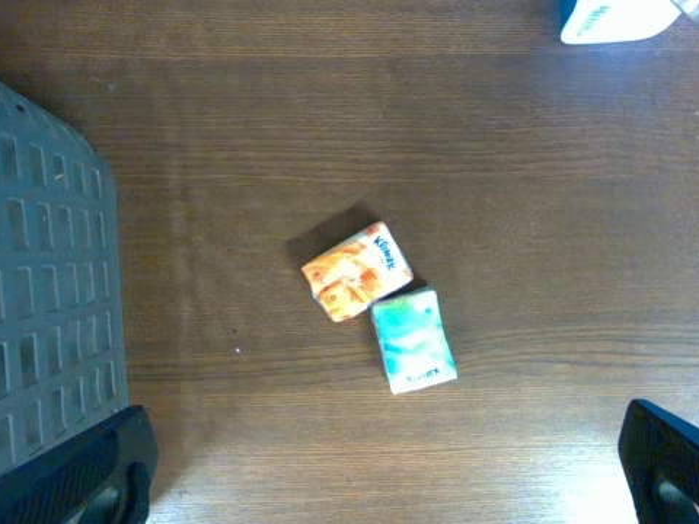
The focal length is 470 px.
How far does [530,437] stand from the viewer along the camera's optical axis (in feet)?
1.299

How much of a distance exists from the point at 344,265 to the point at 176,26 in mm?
242

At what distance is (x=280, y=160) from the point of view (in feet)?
1.314

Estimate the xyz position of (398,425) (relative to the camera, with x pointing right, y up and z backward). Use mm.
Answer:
(42, -140, -401)

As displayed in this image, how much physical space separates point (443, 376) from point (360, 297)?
0.297ft

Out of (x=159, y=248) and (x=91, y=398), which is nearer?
(x=91, y=398)

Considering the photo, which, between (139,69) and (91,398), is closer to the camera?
(91,398)

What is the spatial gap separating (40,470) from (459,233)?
355 mm

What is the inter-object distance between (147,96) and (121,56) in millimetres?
39

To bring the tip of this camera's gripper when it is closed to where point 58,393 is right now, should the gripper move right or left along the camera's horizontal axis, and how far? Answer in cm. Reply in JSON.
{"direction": "left", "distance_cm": 18.4}

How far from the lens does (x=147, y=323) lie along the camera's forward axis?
0.409 metres

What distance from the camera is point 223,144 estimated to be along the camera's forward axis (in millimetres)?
402

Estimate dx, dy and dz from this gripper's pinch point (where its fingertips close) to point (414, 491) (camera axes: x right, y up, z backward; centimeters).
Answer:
(4.8, -16.4, -30.7)

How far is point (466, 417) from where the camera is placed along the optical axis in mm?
398

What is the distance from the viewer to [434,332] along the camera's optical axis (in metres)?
0.368

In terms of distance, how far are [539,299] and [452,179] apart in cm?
12.7

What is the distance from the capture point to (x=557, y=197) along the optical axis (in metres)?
0.389

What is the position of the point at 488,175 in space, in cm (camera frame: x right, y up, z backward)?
(11.8, 7.3, -39.2)

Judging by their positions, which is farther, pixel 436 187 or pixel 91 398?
pixel 436 187

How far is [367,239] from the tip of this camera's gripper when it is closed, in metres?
0.282

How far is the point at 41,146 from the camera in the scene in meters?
0.302

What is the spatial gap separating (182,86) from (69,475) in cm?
38.5

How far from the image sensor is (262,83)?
15.73 inches

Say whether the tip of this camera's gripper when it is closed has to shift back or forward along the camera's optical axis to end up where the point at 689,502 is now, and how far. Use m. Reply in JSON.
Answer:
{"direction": "back", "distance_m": 0.020}

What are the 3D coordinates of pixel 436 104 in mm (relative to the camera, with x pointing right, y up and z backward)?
(73, 133, -393)
